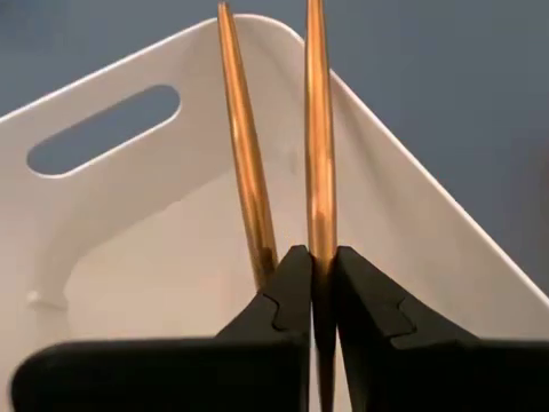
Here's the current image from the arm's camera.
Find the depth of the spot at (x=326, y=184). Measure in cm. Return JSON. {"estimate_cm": 10.3}
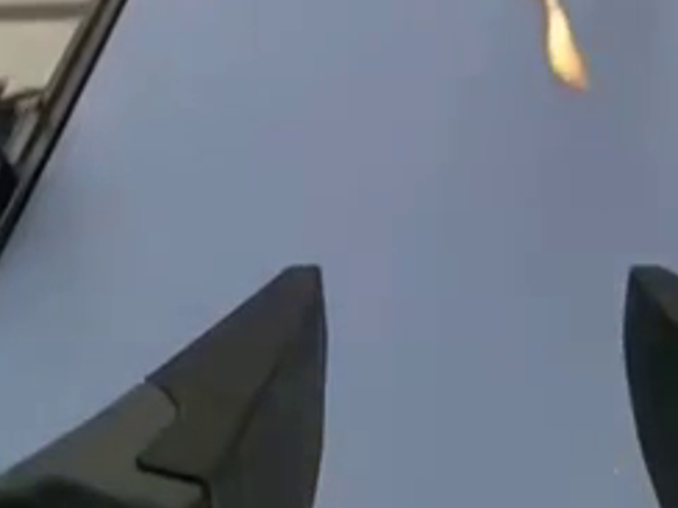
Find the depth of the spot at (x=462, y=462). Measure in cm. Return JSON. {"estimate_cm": 34.9}
